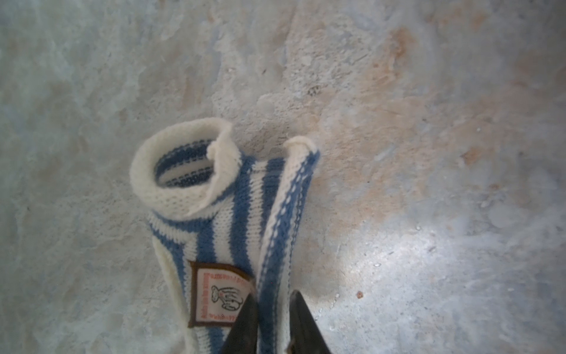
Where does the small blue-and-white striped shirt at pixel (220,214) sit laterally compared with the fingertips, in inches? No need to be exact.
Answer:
1 in left
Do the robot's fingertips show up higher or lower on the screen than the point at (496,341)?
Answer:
higher
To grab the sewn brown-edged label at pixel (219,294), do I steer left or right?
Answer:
left
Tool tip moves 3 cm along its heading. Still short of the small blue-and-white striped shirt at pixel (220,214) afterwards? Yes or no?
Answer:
no
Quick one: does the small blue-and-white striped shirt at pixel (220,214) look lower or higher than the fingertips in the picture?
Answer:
higher
